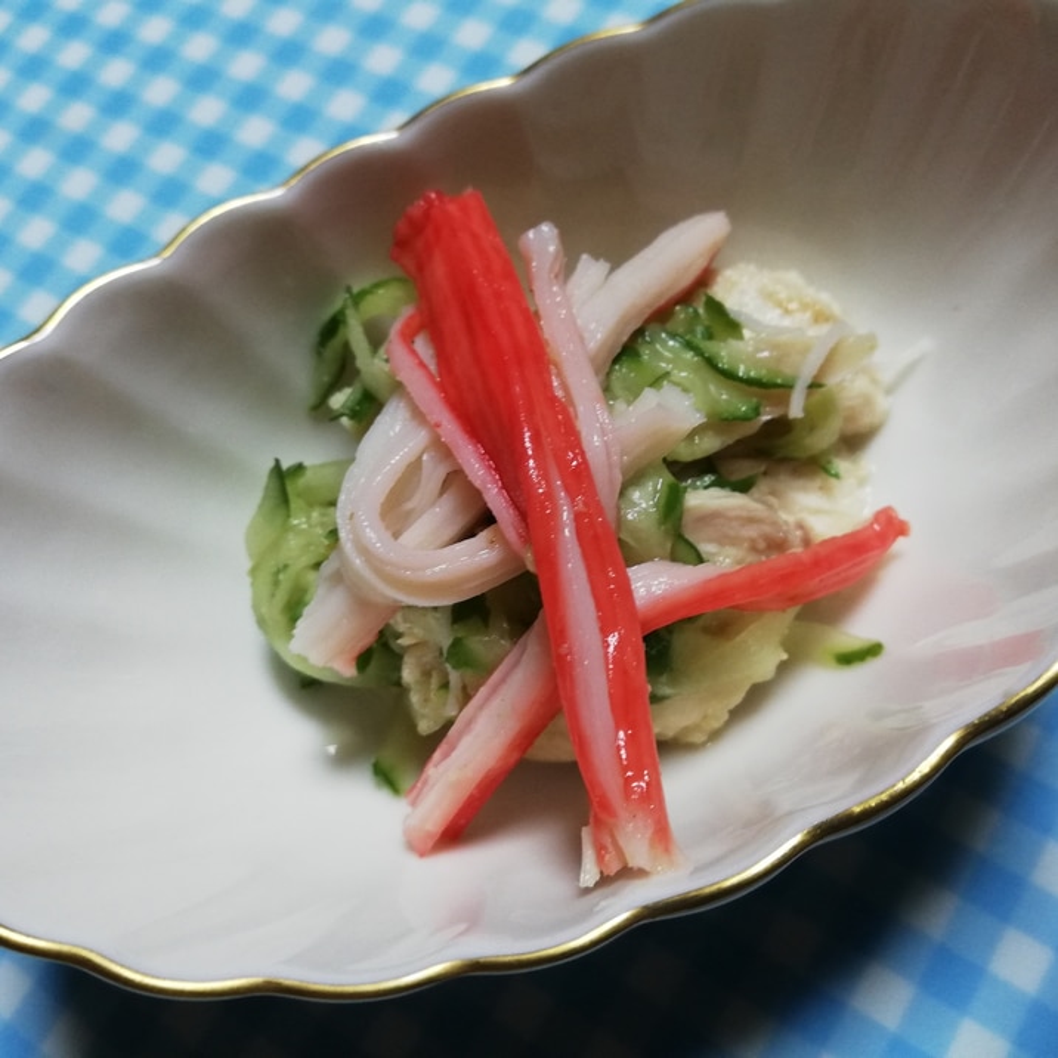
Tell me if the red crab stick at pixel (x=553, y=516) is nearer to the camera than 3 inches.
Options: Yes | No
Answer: No
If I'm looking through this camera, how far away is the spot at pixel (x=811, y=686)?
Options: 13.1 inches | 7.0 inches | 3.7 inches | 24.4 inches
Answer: 7.0 inches
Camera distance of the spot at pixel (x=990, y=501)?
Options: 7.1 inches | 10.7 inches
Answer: 7.1 inches
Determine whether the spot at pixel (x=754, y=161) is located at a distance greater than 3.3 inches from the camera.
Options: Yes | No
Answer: Yes
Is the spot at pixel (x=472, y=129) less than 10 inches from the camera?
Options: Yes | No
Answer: Yes
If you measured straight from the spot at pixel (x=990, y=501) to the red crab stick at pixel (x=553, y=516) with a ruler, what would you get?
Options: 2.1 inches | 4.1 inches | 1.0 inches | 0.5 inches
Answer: 2.1 inches
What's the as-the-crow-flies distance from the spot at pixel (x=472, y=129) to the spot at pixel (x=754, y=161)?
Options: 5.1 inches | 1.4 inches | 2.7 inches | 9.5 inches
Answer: 1.4 inches
